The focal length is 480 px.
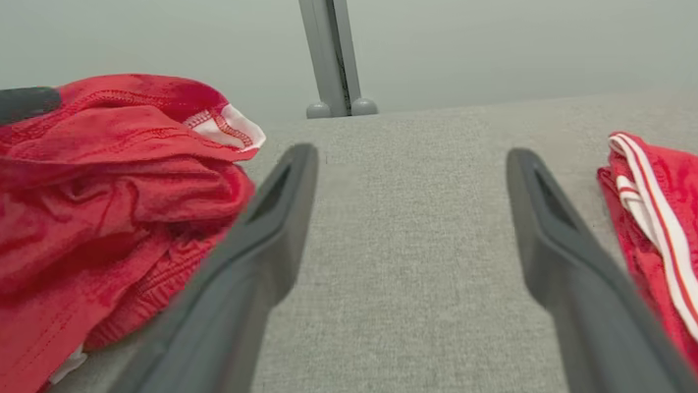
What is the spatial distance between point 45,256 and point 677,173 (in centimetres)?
31.1

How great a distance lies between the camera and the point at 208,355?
68 mm

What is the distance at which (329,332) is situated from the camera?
0.237 m

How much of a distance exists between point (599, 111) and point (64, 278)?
377mm

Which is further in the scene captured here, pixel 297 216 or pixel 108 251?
pixel 108 251

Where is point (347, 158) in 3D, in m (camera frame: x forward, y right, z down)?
(0.365, -0.001, -0.029)

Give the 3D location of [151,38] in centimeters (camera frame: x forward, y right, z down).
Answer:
(71.4, -28.4, -23.0)

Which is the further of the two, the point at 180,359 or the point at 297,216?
the point at 297,216

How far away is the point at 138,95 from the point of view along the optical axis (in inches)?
10.38

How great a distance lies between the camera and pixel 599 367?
0.063 metres

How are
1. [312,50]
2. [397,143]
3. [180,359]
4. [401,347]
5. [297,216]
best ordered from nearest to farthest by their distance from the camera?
1. [180,359]
2. [297,216]
3. [401,347]
4. [397,143]
5. [312,50]

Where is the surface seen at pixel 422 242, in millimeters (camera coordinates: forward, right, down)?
(274, 42, 25)

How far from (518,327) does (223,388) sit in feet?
0.595

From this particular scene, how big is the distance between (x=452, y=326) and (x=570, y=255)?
0.522 ft

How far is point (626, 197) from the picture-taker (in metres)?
0.237

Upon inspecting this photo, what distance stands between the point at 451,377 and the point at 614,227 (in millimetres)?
130

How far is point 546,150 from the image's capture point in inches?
12.93

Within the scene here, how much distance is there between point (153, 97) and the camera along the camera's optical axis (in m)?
0.268

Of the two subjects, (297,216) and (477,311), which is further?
(477,311)

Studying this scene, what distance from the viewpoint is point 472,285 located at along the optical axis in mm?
242

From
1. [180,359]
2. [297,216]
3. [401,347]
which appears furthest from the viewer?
[401,347]

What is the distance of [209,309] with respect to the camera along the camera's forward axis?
7.3 centimetres

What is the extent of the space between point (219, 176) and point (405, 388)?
135mm
